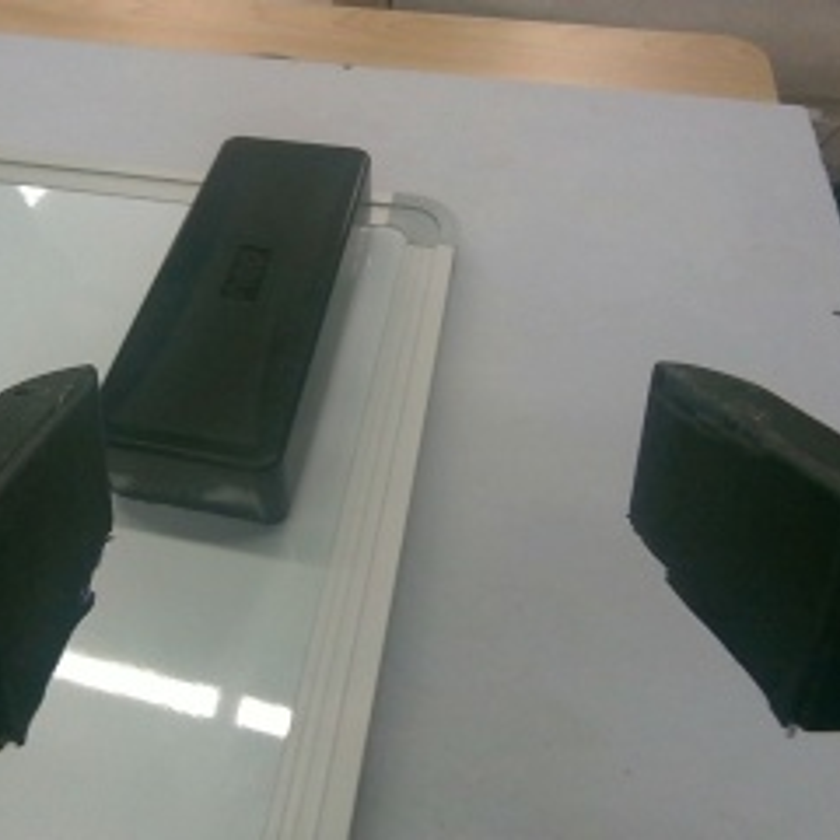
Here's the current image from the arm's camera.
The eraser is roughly 5.0 cm across.
